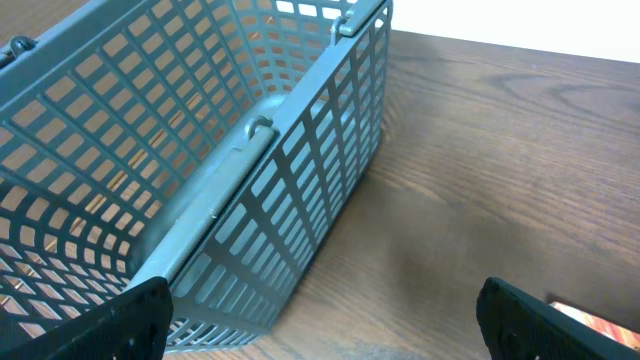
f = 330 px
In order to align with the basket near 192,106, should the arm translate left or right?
left
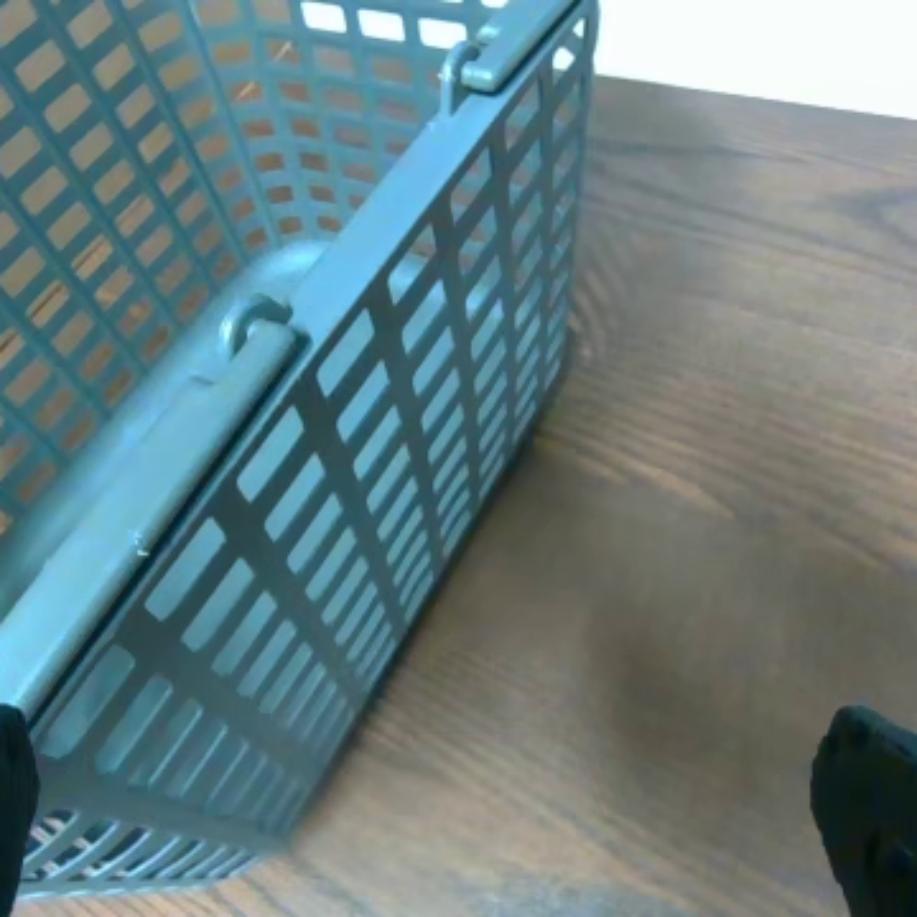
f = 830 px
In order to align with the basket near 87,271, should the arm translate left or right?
left
